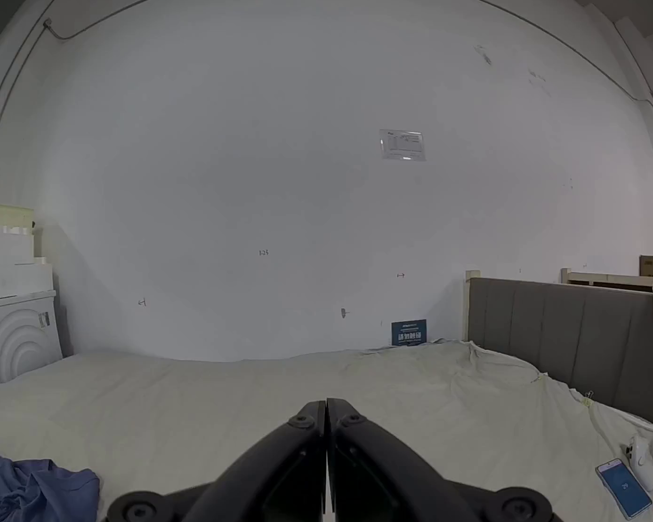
[INFO] camera-to-surface at x=276, y=54 distance (cm): 118.2
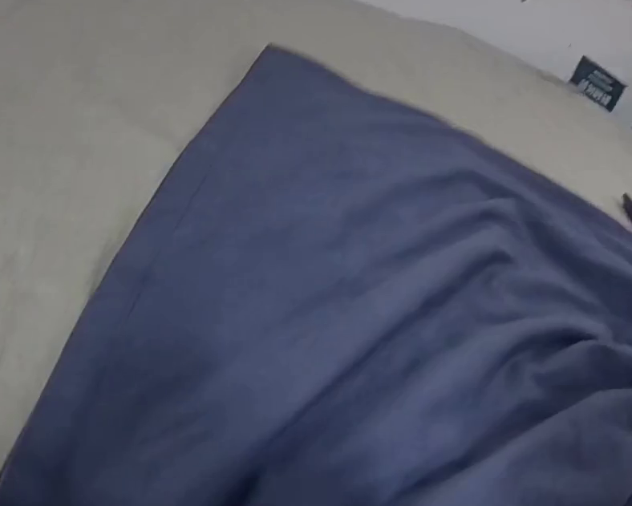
[INFO] camera-to-surface at x=469, y=455 distance (cm): 20.1
